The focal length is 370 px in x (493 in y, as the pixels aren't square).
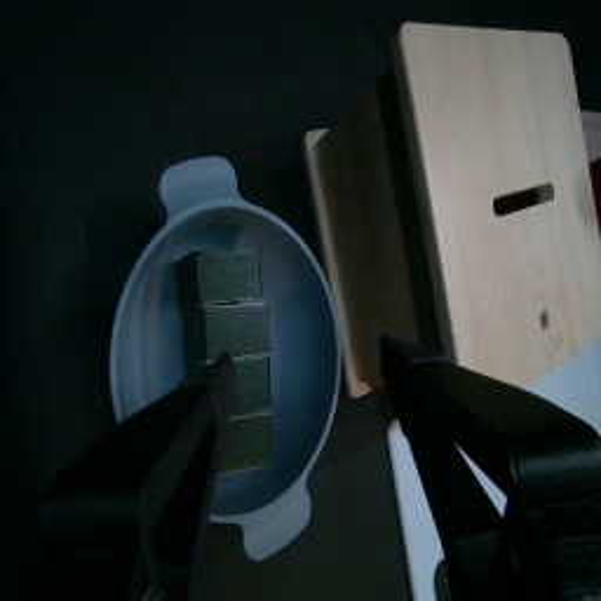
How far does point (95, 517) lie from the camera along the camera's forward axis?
0.07 meters

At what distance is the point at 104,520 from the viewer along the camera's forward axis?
69 millimetres
